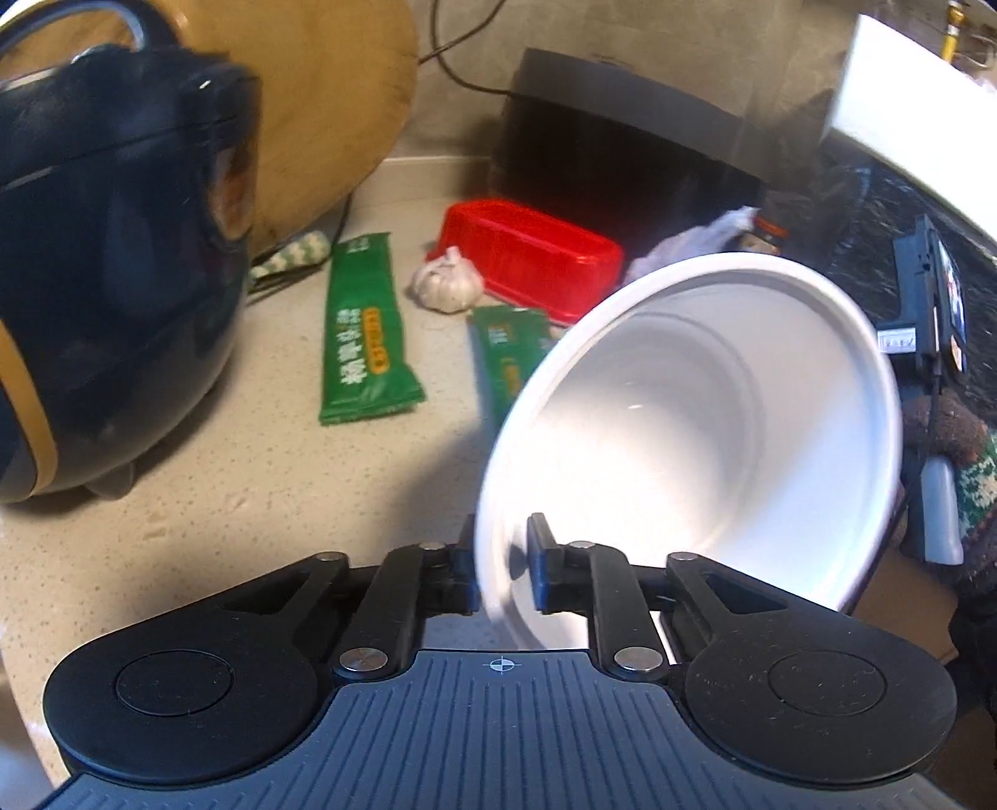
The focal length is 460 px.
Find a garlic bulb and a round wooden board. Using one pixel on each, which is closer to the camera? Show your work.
Garlic bulb: at (446, 287), depth ≈ 33.0 cm
Round wooden board: at (331, 106), depth ≈ 29.3 cm
Compare the depths: 29.3 < 33.0
Closer: round wooden board
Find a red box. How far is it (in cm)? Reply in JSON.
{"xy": [530, 250], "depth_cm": 35.6}
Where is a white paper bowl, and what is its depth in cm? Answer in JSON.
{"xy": [717, 437], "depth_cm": 15.9}
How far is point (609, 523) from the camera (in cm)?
16.4
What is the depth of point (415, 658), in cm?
6.1
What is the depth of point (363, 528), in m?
0.194
